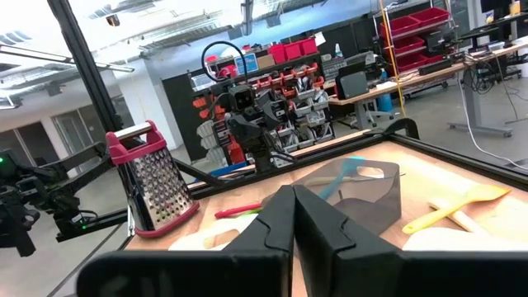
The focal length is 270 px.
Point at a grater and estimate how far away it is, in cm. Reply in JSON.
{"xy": [162, 203], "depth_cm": 62.2}
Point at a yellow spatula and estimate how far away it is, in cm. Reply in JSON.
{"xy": [483, 192], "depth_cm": 40.3}
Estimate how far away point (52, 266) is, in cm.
281.2
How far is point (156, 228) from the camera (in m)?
0.608
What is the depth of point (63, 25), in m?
0.658
